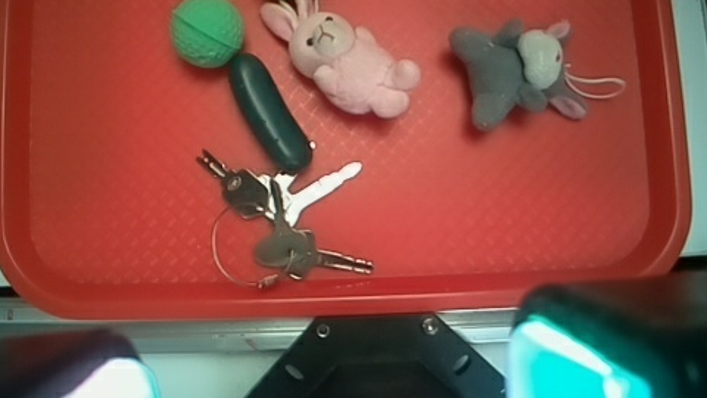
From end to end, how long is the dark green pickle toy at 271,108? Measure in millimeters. Around 75 mm long.
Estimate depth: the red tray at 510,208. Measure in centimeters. 28.7 cm from the camera.
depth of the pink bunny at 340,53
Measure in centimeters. About 26.3 cm.
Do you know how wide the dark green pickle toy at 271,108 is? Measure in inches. Around 0.9 in across.
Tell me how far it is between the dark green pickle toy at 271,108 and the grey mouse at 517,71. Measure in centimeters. roughly 14.2 cm
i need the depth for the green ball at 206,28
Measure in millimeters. It's roughly 267 mm from the lens.
